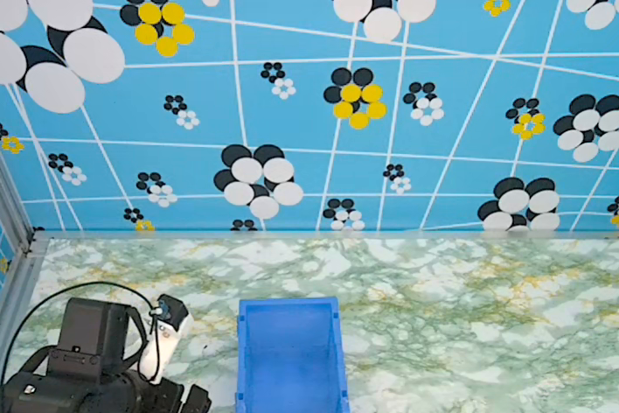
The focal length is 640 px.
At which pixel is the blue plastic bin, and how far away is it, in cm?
(290, 377), 102.7 cm
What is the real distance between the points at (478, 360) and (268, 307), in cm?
35.7
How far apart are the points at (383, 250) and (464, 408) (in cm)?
34.6
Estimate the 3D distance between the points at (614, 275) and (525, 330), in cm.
22.1
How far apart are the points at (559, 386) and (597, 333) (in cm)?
13.3
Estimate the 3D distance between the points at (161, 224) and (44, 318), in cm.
28.7
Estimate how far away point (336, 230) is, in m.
1.264
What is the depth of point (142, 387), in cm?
67.4
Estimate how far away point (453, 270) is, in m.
1.170
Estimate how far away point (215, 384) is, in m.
1.024
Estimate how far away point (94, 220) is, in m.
1.247
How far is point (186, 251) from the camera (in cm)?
120.6
